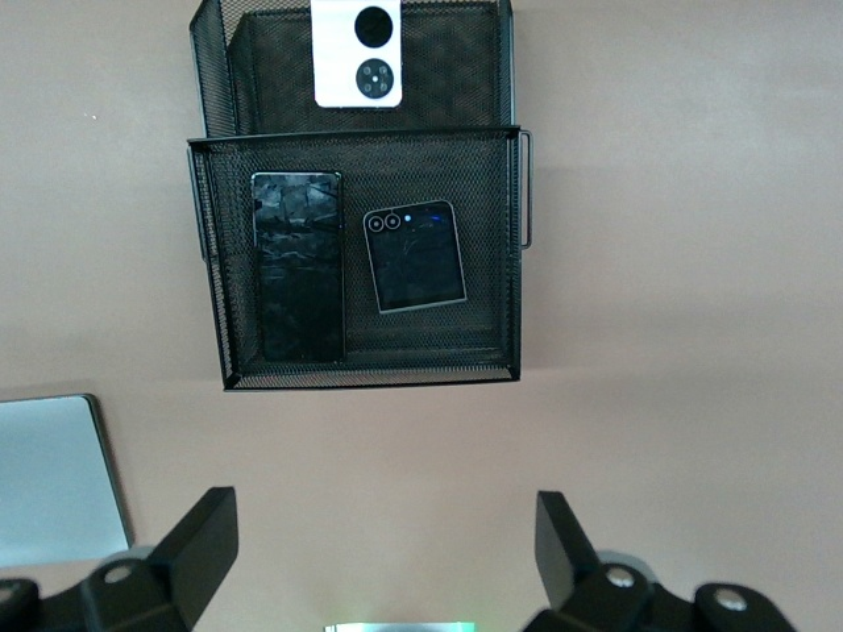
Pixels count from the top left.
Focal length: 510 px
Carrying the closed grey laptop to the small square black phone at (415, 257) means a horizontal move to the right in the frame.
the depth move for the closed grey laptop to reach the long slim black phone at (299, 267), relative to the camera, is closer
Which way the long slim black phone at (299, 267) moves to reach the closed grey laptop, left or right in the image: left.
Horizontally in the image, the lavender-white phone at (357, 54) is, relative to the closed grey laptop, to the right.
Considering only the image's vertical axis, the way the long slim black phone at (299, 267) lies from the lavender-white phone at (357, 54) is down.
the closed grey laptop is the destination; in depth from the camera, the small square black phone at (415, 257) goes farther
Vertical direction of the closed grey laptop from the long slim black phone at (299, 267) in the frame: down
